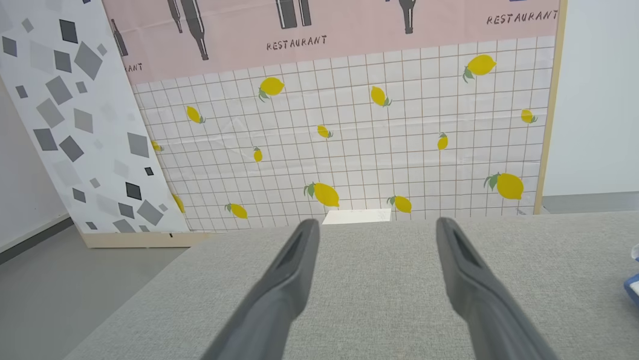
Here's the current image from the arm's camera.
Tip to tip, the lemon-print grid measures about 125.9 cm.
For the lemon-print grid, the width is 46.9 cm.
